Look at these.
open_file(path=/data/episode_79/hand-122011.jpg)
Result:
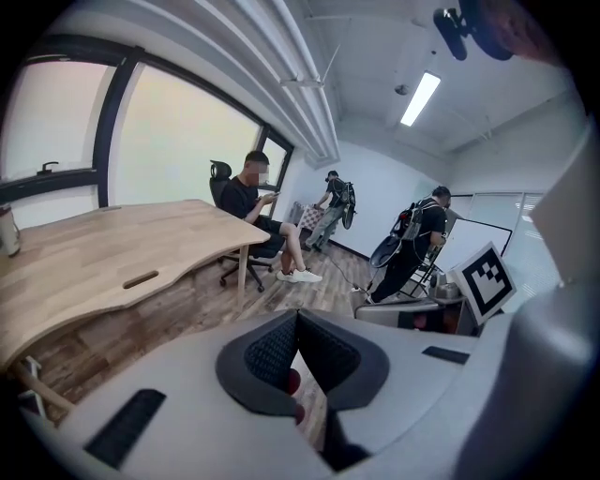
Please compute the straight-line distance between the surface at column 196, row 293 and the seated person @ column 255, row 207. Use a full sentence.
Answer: The vector from the surface at column 196, row 293 to the seated person @ column 255, row 207 has a length of 0.9 m.
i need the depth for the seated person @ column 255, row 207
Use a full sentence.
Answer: The estimated depth of the seated person @ column 255, row 207 from the camera is 1.1 m.
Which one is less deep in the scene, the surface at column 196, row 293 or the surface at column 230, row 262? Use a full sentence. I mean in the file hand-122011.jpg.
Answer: For the surface at column 196, row 293 versus the surface at column 230, row 262, closer to the camera is the surface at column 196, row 293.
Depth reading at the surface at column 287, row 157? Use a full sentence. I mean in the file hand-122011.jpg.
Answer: The surface at column 287, row 157 is at a depth of 2.4 m.
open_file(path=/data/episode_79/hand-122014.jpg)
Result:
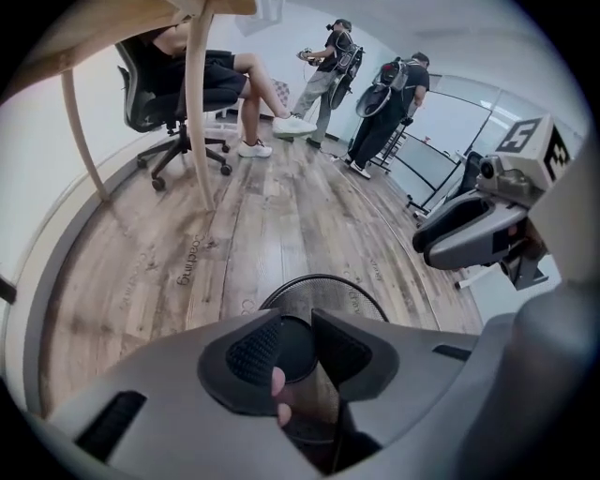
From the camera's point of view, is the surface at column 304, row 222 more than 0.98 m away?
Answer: No
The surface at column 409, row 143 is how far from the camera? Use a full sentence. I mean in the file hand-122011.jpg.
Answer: The surface at column 409, row 143 is at a depth of 2.4 m.
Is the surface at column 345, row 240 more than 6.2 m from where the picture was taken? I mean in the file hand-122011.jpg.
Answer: No
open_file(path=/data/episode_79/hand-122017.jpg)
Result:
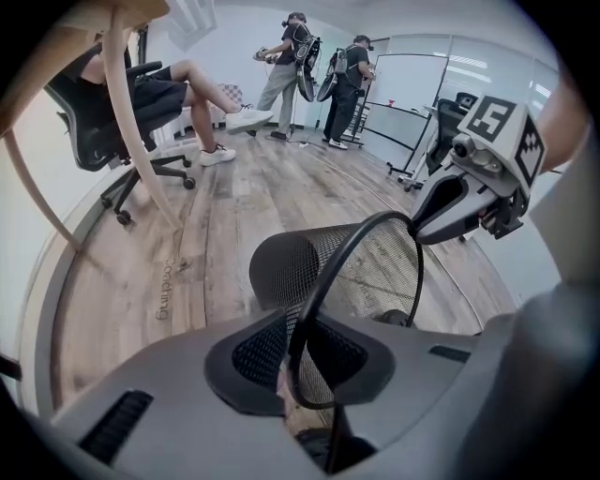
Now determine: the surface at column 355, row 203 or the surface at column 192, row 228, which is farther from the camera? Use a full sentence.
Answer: Between the surface at column 355, row 203 and the surface at column 192, row 228, the greater distance from the camera belongs to the surface at column 355, row 203.
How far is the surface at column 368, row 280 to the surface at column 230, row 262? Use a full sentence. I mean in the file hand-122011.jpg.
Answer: The actual distance between the surface at column 368, row 280 and the surface at column 230, row 262 is close to 2.3 m.
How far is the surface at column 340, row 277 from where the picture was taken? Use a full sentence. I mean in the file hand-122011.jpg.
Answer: Seen from the camera, the surface at column 340, row 277 lies at a depth of 2.2 m.
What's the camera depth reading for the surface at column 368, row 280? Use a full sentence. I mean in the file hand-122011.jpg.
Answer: The surface at column 368, row 280 sits 2.4 m from the camera.
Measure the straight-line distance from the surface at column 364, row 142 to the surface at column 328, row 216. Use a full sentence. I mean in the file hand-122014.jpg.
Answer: Measured in 3D, the distance from the surface at column 364, row 142 to the surface at column 328, row 216 is 1.2 m.
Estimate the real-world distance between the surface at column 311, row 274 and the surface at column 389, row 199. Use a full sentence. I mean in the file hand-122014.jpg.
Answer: The distance separating the surface at column 311, row 274 and the surface at column 389, row 199 is roughly 1.5 m.
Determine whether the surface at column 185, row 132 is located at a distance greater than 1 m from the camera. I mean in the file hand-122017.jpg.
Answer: Yes
